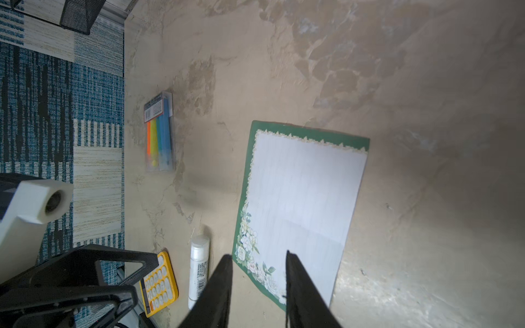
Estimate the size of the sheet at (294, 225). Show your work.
Physical size ≈ 17.8 cm
Edge pixels: (281, 309), (311, 128)
Apparent size = √((311 − 281)² + (309 − 128)²) = 183 px
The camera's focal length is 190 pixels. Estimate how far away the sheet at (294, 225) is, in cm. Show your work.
Depth = focal length × physical size ÷ apparent size = 190 × 17.8 ÷ 183 = 18.5 cm
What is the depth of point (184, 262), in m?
0.321
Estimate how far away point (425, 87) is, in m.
0.122
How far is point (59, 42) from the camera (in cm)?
47.8
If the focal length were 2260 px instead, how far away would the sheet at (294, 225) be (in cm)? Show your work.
Depth = focal length × physical size ÷ apparent size = 2260 × 17.8 ÷ 183 = 219.8 cm
